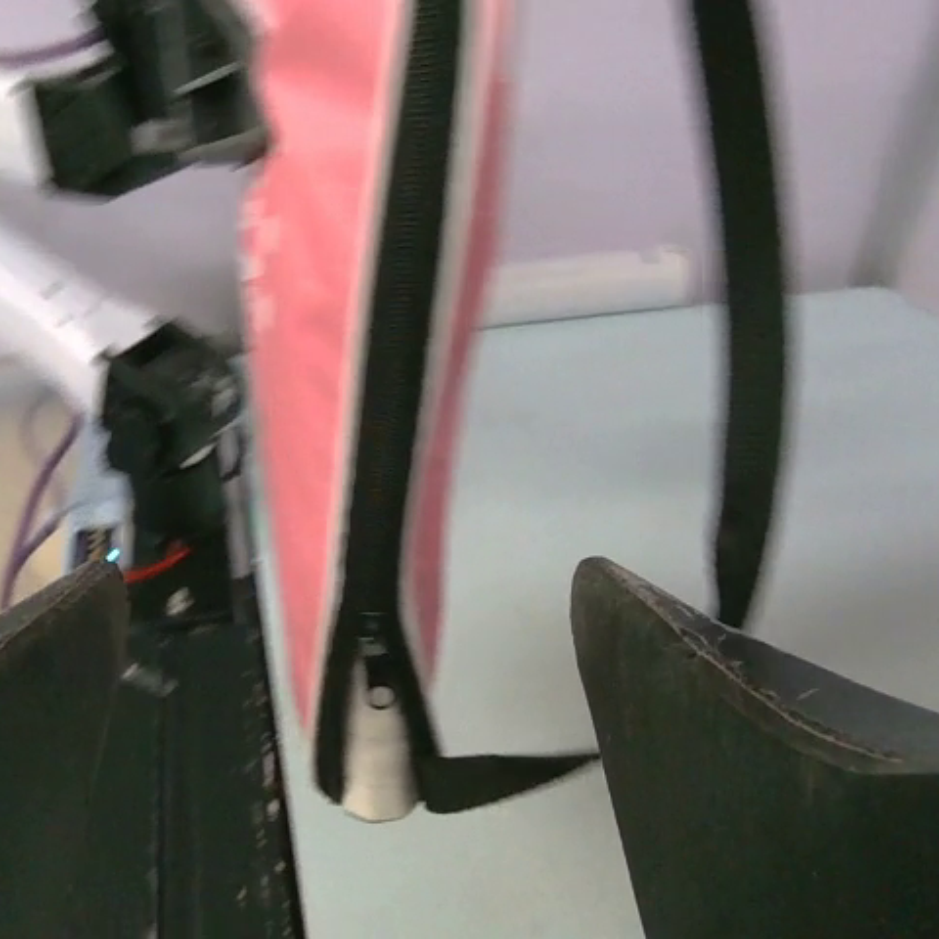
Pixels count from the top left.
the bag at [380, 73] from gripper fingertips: 4.2 inches
